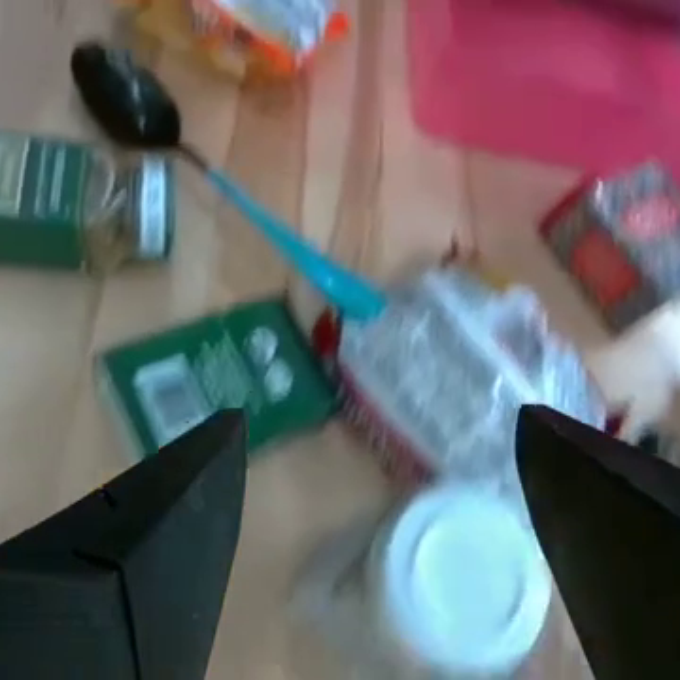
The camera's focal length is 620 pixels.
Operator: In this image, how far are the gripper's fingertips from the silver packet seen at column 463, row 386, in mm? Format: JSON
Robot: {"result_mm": 154}
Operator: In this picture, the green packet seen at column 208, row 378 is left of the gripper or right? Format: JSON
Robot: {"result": "left"}
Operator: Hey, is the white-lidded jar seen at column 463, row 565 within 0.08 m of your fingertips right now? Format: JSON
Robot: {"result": true}
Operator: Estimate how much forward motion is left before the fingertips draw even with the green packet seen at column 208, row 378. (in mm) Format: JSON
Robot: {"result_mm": 119}
